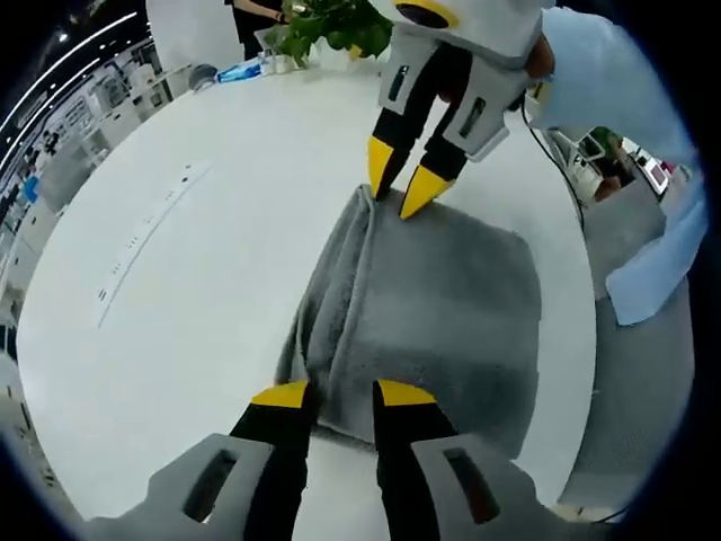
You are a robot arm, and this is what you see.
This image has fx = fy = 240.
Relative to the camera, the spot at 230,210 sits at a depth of 23.1 cm.
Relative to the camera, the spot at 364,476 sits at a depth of 12.4 cm.
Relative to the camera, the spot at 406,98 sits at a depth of 11.6 cm.
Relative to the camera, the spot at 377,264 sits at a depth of 16.4 cm.
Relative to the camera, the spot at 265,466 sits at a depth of 4.5 cm.
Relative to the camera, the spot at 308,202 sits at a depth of 23.5 cm.
